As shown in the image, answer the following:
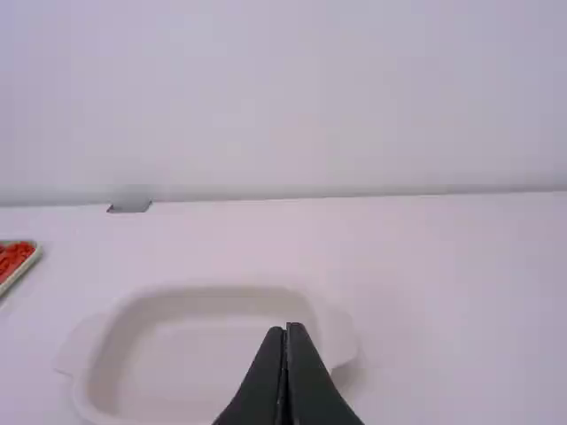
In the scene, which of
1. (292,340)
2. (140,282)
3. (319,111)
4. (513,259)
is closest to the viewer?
(292,340)

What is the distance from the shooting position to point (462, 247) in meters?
0.457

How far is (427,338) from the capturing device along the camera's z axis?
332 mm

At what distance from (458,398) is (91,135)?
23.17 inches

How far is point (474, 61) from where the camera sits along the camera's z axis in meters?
0.509

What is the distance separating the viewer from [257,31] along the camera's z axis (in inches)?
19.10

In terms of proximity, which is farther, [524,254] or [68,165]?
[68,165]

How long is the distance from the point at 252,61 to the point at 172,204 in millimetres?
258

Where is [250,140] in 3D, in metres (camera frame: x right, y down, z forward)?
(-0.055, -0.122, 0.556)

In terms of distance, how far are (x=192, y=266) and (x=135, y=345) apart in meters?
0.126

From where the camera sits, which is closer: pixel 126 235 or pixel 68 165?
pixel 126 235

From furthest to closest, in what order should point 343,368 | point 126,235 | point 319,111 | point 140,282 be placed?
1. point 319,111
2. point 126,235
3. point 140,282
4. point 343,368

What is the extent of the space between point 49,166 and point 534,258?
73.0 cm

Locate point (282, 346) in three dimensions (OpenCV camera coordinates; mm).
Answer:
(-1, 29, 77)

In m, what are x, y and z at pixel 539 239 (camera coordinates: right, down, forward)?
(0.348, 0.031, 0.471)

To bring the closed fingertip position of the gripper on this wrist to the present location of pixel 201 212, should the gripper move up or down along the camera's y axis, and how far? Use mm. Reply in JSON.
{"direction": "up", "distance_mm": 41}

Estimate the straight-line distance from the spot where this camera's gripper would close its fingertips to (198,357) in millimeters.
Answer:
254

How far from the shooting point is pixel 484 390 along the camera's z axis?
11.26 inches

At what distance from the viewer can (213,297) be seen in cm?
35.1

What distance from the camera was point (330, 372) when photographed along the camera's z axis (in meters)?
0.270

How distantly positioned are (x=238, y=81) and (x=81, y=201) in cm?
34.4

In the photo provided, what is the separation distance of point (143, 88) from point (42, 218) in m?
0.258

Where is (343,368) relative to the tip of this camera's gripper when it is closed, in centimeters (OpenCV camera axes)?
(5.1, 9.8, 20.8)

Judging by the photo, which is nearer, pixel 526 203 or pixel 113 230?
pixel 113 230

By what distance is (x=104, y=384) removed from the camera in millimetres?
273

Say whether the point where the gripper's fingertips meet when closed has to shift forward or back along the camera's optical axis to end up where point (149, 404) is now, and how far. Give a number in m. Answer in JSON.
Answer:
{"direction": "forward", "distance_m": 0.184}

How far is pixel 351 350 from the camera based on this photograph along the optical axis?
0.280 meters
